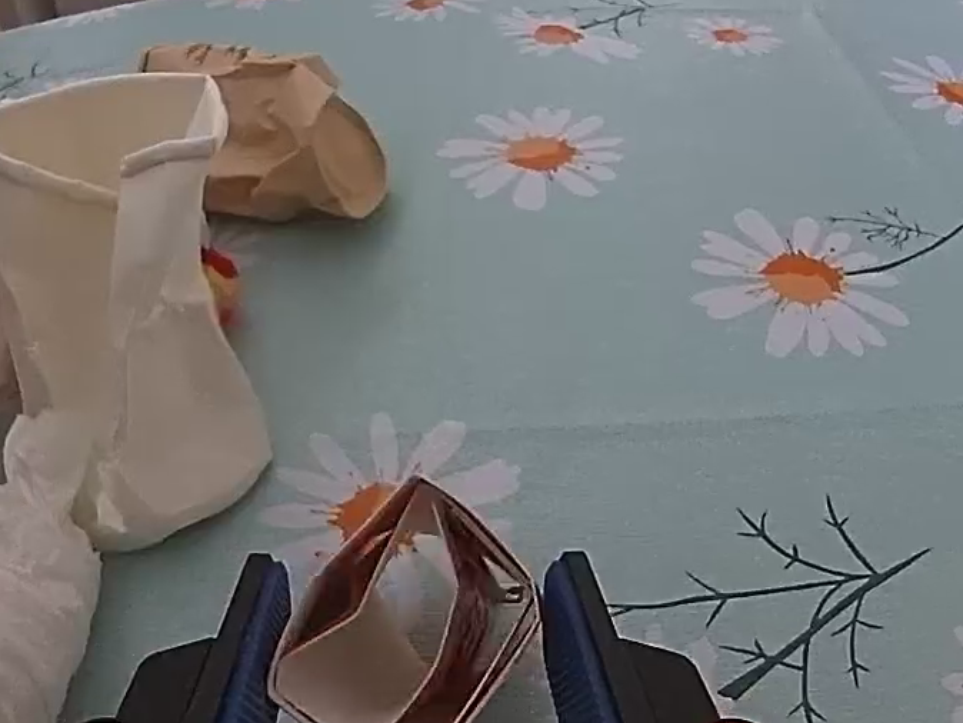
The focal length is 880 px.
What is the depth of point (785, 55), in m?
0.323
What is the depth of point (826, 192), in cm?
25.1
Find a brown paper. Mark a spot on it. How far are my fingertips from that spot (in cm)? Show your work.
Where the fingertips would meet: pixel (406, 607), depth ≈ 12.9 cm
Brown paper: pixel (296, 155), depth ≈ 23.5 cm
Forward = object depth − fingertip depth = 23.5 − 12.9 = 10.6 cm
Right of the fingertips ≈ -2.9 cm
Down from the fingertips ≈ -9.4 cm
Distance = √(forward² + right² + down²) = √(10.6² + (-2.9)² + (-9.4)²) = 14.5 cm
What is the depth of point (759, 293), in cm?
22.3
